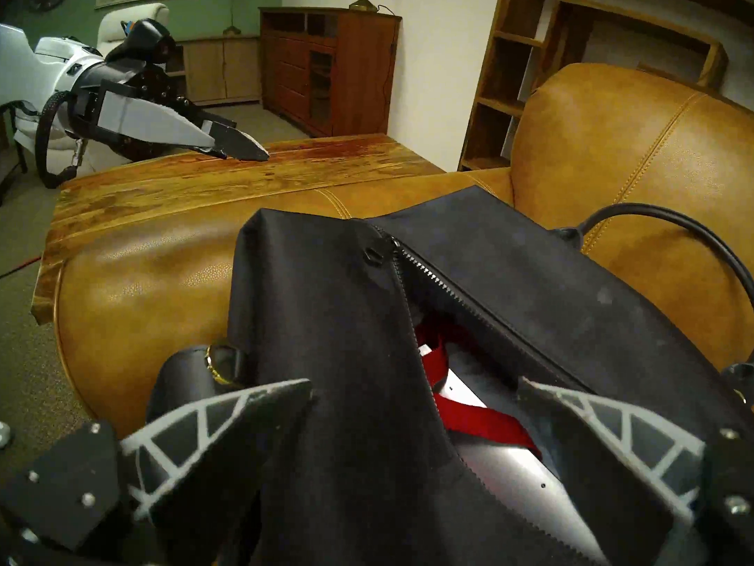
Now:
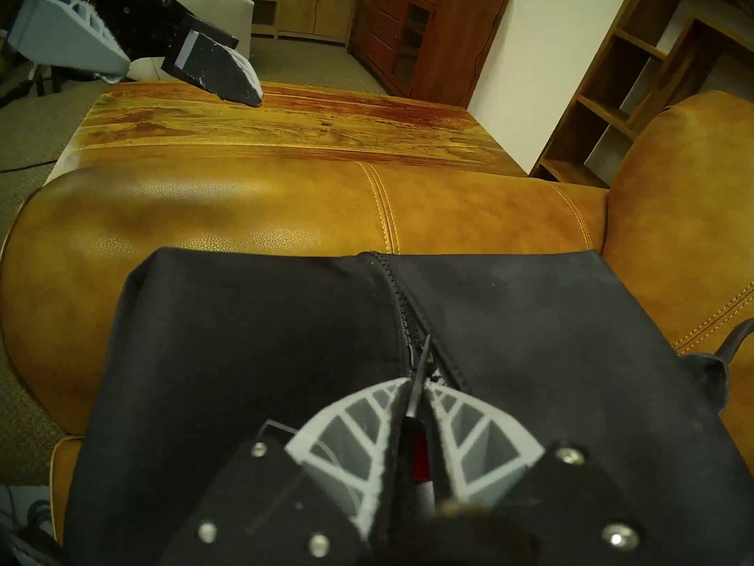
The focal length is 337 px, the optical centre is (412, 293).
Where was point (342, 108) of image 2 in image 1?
[279, 157]
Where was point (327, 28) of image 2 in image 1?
[239, 90]
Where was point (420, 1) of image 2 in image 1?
[319, 47]
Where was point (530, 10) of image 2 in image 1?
[419, 32]
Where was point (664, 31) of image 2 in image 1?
[538, 20]
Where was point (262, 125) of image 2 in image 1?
[215, 187]
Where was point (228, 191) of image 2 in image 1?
[231, 224]
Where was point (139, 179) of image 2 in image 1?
[162, 228]
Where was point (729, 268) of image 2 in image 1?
[600, 187]
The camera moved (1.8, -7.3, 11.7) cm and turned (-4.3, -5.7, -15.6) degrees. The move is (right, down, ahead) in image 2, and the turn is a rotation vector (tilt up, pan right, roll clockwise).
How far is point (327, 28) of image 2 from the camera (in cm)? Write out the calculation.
In image 1: (239, 90)
Lens distortion: too large to triangulate
Depth by eye ≈ 294.7 cm
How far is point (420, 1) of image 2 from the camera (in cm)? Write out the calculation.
In image 1: (319, 47)
Lens distortion: too large to triangulate
Depth by eye ≈ 187.9 cm
